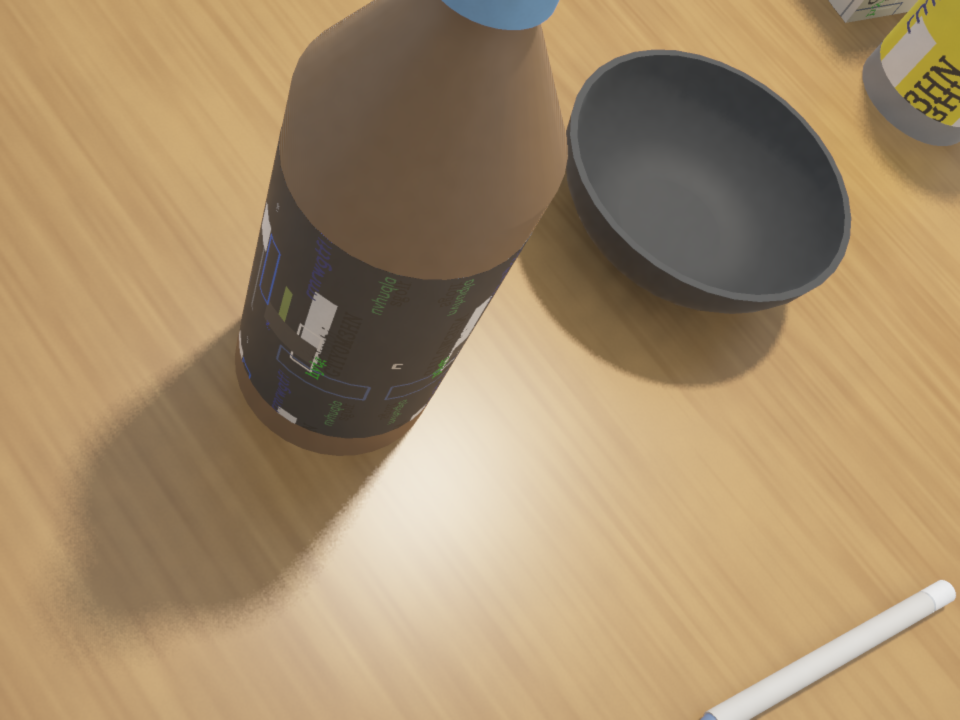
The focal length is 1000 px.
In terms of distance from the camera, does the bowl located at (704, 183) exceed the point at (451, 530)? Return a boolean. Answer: true
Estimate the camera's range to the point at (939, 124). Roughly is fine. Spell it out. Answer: fifty centimetres
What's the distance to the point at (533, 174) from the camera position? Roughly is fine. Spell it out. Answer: twenty-three centimetres
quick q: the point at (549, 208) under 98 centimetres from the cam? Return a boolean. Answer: true
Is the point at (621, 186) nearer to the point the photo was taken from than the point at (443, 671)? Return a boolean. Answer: false
